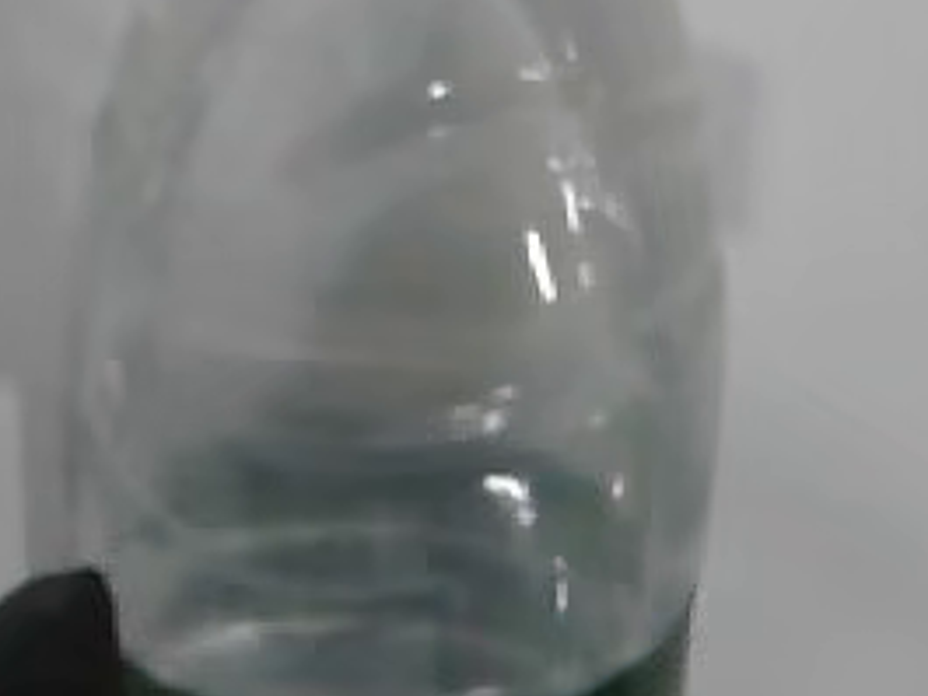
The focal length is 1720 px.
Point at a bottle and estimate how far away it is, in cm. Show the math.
Location: (404, 278)
Edge pixels: (78, 304), (719, 304)
Apparent size = 719 - 78 = 641 px
Physical size ≈ 6.9 cm
Depth = focal length · physical size / apparent size = 1720 · 6.9 / 641 = 18.5 cm
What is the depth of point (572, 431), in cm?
19.0
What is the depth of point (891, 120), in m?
0.174
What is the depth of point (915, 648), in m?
0.199
